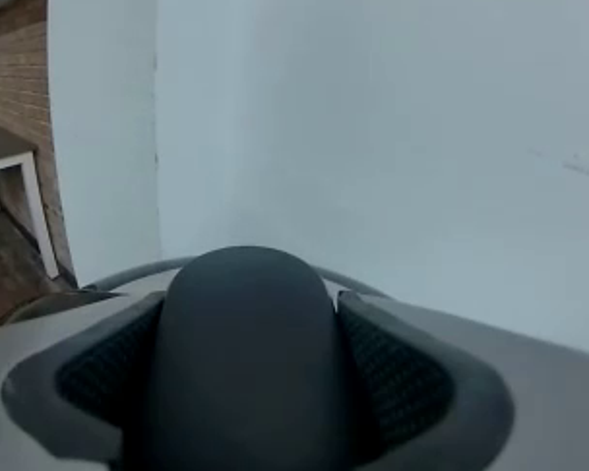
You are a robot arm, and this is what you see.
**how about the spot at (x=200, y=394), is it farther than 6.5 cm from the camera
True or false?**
True.

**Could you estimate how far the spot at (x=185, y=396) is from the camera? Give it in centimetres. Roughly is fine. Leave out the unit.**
9

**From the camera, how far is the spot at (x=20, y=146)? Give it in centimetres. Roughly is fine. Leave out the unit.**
92

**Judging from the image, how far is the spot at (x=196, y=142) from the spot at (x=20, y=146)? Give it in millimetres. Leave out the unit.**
1163

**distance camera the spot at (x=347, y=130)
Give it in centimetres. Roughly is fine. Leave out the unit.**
45

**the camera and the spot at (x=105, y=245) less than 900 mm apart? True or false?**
True.

